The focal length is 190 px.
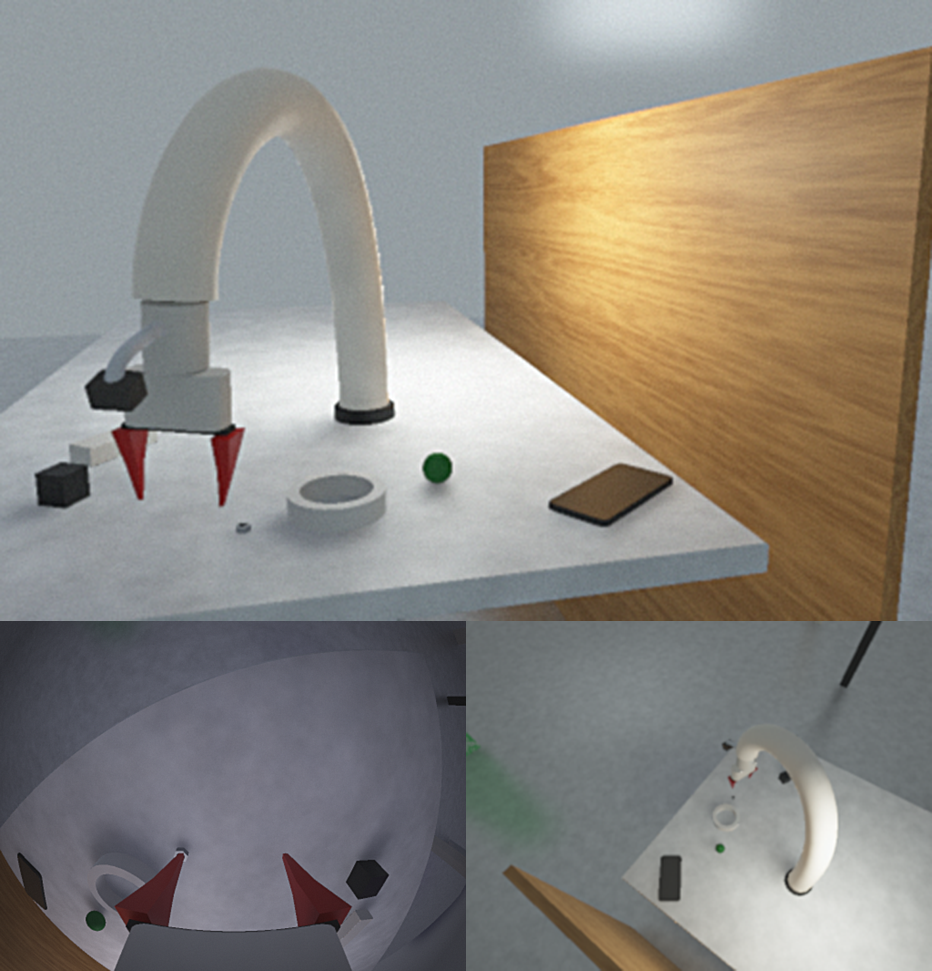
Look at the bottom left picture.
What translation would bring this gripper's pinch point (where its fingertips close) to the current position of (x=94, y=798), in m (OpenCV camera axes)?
(-0.143, -0.045, 0.019)

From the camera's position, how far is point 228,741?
0.152m

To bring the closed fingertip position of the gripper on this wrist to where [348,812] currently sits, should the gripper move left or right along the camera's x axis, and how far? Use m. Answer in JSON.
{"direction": "right", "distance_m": 0.122}

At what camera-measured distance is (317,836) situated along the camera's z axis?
0.601 ft

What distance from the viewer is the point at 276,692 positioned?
5.52 inches

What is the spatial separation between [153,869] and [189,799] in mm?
96

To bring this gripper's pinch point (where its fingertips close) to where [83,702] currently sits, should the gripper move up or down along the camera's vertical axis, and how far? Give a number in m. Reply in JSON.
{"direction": "up", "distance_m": 0.488}

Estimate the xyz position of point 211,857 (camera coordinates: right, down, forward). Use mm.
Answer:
(-22, 62, 186)

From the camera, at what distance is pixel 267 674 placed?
0.135 metres

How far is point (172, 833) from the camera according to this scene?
6.93 inches

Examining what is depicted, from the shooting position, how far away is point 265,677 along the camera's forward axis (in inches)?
5.36

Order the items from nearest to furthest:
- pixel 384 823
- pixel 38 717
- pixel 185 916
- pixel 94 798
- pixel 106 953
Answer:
pixel 94 798 → pixel 384 823 → pixel 185 916 → pixel 106 953 → pixel 38 717

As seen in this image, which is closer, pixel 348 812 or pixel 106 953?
pixel 348 812

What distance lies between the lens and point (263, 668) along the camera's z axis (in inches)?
5.25

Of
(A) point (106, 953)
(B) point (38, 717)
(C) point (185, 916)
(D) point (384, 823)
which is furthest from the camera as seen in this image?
(B) point (38, 717)

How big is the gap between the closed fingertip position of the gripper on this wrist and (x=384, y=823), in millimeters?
192

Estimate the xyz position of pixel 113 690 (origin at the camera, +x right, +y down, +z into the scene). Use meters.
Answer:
(-0.523, -0.460, 0.639)

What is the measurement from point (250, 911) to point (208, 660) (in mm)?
808

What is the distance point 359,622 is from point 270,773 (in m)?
1.132

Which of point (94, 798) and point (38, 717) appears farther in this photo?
point (38, 717)

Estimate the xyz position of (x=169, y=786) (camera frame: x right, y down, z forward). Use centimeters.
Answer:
(-5.6, -0.8, 16.2)

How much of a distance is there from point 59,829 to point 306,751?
0.977 ft

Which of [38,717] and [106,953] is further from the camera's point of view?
[38,717]

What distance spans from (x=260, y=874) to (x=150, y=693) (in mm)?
776

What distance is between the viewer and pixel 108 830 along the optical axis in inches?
6.85

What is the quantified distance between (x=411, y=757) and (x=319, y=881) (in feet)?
0.630

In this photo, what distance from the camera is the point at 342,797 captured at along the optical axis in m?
0.171
